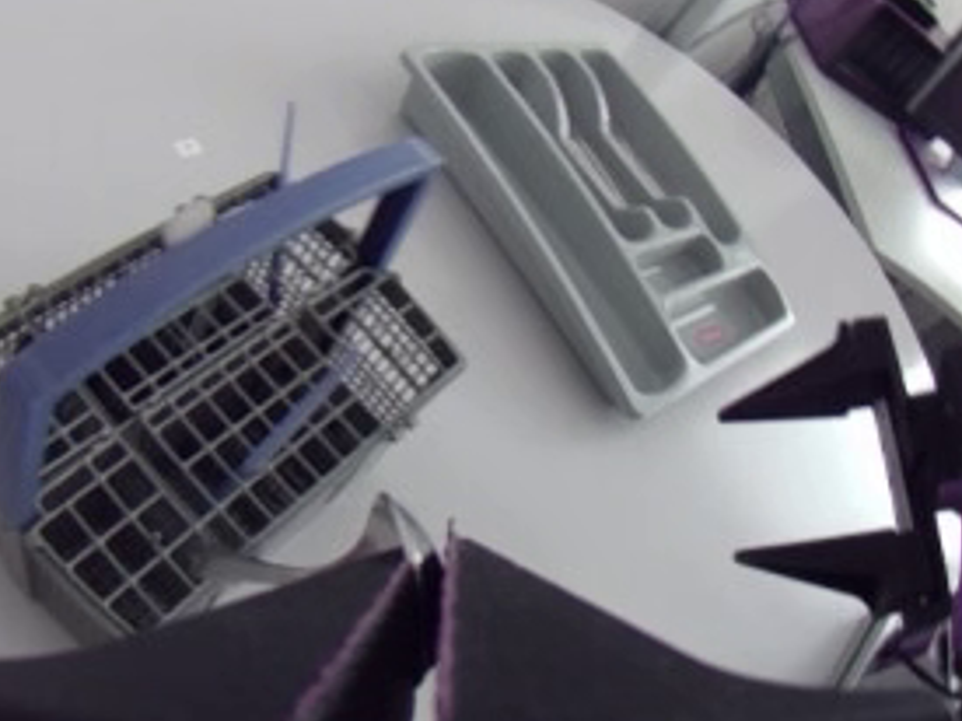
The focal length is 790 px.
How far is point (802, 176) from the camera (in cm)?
101.7
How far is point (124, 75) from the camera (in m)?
0.56
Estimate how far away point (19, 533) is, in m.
0.26
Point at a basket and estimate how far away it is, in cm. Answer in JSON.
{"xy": [173, 393], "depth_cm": 31.3}
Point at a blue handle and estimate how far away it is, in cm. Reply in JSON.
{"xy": [393, 169], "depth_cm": 31.0}
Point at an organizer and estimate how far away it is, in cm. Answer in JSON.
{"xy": [578, 176], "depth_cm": 65.2}
